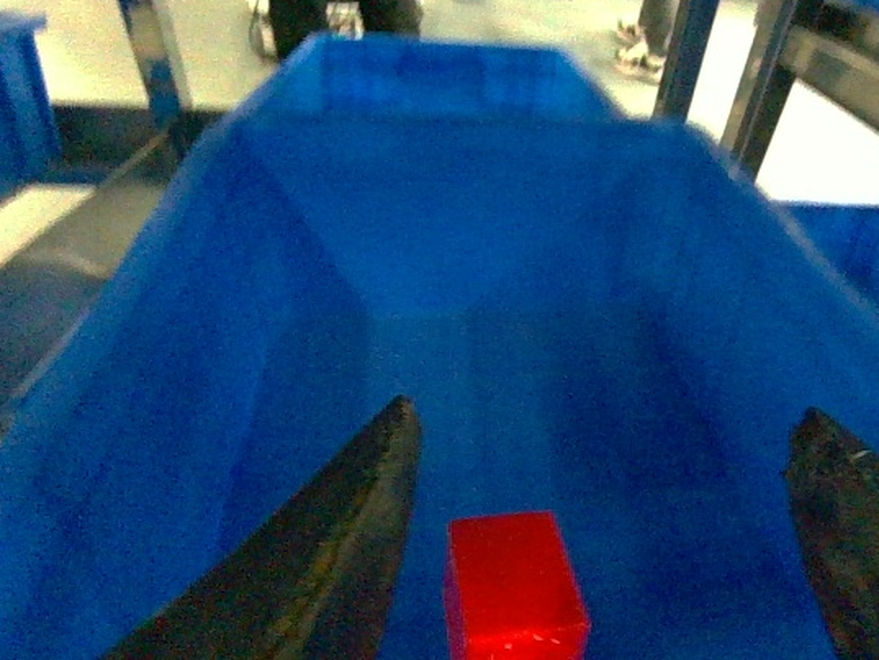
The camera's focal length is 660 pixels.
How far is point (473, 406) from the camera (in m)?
0.451
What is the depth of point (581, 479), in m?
0.410
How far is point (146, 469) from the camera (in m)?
0.260
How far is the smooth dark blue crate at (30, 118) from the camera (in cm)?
73.4
